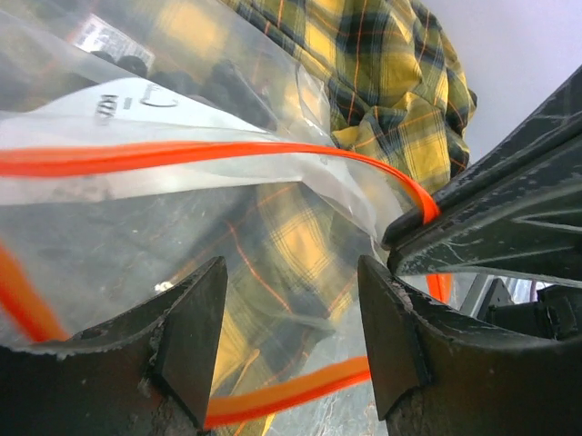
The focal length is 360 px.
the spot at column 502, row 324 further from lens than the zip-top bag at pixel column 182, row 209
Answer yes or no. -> Yes.
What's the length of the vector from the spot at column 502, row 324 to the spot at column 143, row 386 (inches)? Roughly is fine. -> 20 inches.
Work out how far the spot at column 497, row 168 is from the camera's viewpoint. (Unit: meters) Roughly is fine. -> 0.10 meters.
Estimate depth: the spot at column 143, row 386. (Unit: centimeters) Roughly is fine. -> 7 centimeters.
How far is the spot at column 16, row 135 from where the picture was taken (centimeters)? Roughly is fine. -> 19 centimeters.
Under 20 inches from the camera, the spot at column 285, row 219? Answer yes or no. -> Yes.
